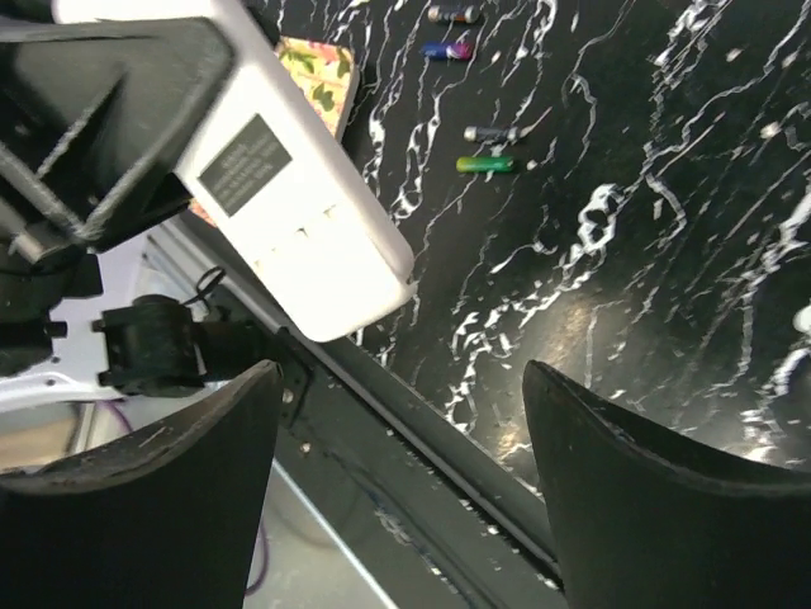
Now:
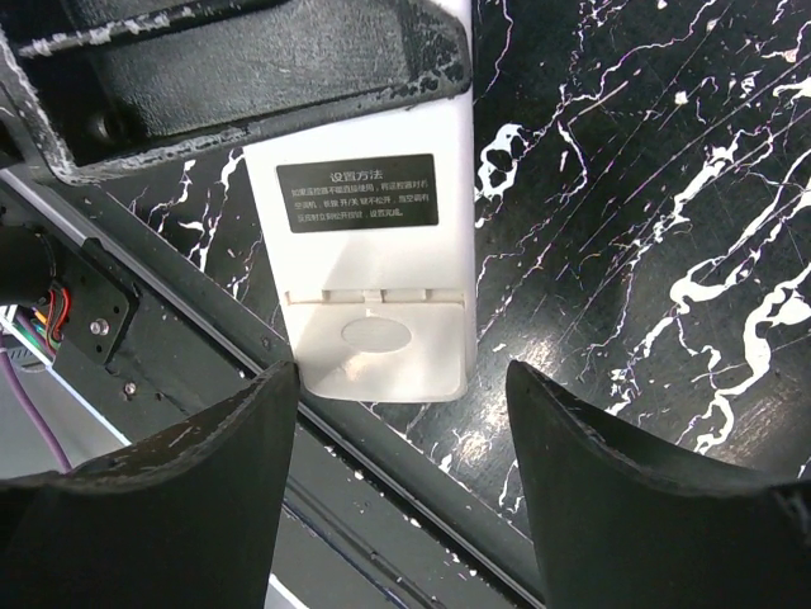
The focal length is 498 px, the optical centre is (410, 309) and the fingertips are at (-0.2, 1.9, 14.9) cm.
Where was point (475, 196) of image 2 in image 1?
[577, 253]
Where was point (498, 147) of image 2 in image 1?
[594, 208]
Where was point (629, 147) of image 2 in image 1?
[722, 186]
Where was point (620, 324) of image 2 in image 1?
[742, 361]
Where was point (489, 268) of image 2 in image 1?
[599, 317]
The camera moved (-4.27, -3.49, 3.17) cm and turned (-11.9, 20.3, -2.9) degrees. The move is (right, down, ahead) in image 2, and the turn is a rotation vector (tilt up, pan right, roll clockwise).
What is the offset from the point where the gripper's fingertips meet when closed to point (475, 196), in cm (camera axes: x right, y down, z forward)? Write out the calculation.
Same point in image 1: (577, 253)
Lens distortion: small
With the camera's turn undone = (577, 253) rotated by (11.9, -20.3, 2.9) degrees = (402, 153)
Disparity in x = 402 − 475 = -73 px
Pixels from centre = 402 − 410 = -8 px
Depth = (focal length × move right − pixels from centre × move ahead) / disparity = (498 × (-4.27) − (-8) × 3.17) / (-73) = (-2126.46 − (-25.36)) / (-73) = -2101.1 / (-73) = 28.8 cm
Right of the camera = (x − centre x) × depth / focal length = (475 − 410) × 28.8 / 498 = 3.8 cm
Down from the camera = (y − centre y) × depth / focal length = (196 − 309) × 28.8 / 498 = -6.5 cm
From the fingertips = (right, down, depth) − fingertips = (3.8, -6.5, 28.8) − (-0.2, 1.9, 14.9) = (4.0, -8.4, 13.9) cm
Would the fingertips close on that exact spot? no
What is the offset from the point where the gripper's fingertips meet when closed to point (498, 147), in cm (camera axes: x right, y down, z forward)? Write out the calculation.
Same point in image 1: (594, 208)
Lens distortion: small
With the camera's turn undone = (594, 208) rotated by (11.9, -20.3, 2.9) degrees = (422, 109)
Disparity in x = 422 − 498 = -76 px
Pixels from centre = 422 − 410 = 12 px
Depth = (focal length × move right − pixels from centre × move ahead) / disparity = (498 × (-4.27) − 12 × 3.17) / (-76) = (-2126.46 − 38.04) / (-76) = -2164.5 / (-76) = 28.5 cm
Right of the camera = (x − centre x) × depth / focal length = (498 − 410) × 28.5 / 498 = 5.0 cm
Down from the camera = (y − centre y) × depth / focal length = (147 − 309) × 28.5 / 498 = -9.3 cm
From the fingertips = (right, down, depth) − fingertips = (5.0, -9.3, 28.5) − (-0.2, 1.9, 14.9) = (5.2, -11.2, 13.6) cm
Would the fingertips close on that exact spot? no
